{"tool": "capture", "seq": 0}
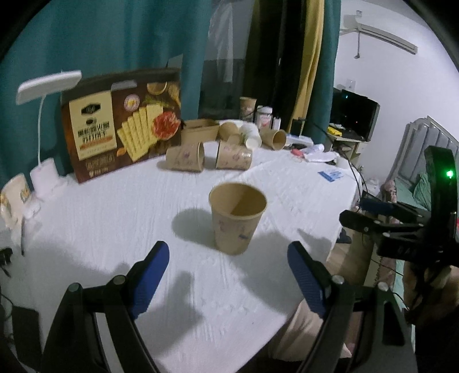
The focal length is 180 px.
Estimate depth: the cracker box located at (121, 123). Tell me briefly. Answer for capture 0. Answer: Looks like 35.5cm.
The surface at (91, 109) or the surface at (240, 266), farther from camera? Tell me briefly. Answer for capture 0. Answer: The surface at (91, 109) sits farther back.
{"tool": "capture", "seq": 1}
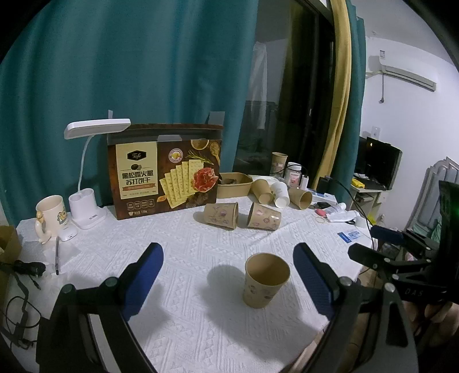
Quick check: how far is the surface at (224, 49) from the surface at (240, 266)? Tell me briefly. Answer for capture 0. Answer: Roughly 158.4cm in a straight line.
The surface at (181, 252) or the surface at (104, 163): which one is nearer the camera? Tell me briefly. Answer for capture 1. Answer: The surface at (181, 252) is nearer.
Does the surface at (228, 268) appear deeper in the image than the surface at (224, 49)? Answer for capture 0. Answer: no
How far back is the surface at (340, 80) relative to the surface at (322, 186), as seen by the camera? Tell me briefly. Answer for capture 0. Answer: About 97.7cm further away.
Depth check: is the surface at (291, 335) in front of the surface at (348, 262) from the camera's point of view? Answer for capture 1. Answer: yes
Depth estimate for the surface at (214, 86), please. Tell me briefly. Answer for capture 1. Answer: I'd say 51.8cm.
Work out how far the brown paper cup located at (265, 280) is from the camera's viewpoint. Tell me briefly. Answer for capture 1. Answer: Maybe 29.5cm.
